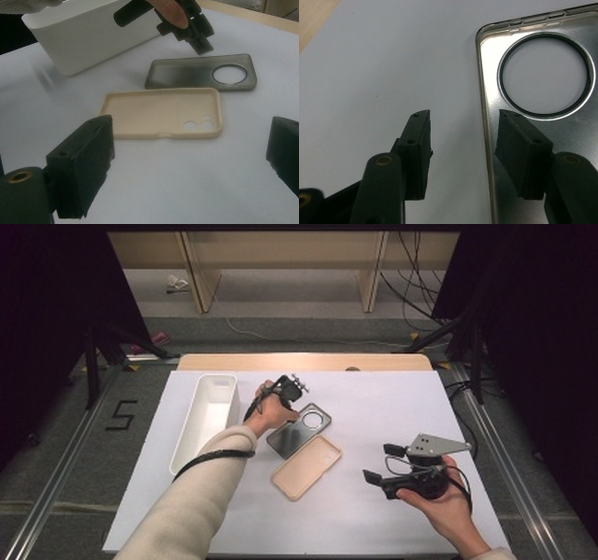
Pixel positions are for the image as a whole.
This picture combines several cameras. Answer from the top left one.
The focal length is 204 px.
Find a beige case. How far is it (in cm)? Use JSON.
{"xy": [161, 112], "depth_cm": 27.7}
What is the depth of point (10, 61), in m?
0.430
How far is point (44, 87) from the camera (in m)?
0.352
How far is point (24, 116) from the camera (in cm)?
30.6
